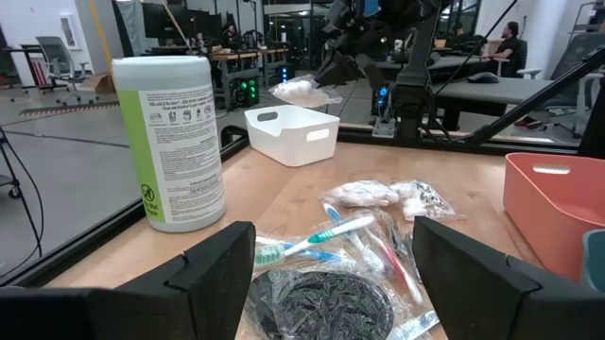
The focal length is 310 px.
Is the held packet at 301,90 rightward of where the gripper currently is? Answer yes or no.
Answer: No.
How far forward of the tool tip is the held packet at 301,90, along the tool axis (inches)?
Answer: 17 inches.
